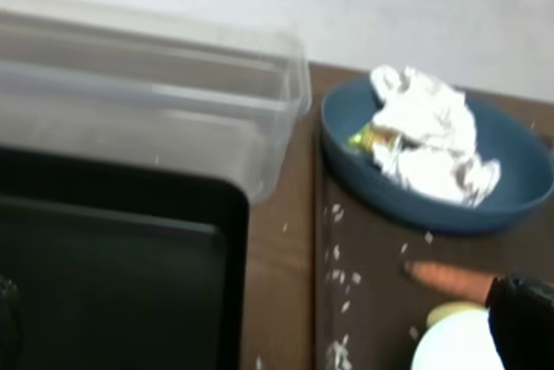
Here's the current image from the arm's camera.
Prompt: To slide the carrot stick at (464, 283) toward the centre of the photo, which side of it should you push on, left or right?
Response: Right

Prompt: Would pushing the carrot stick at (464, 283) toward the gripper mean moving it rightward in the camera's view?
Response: No

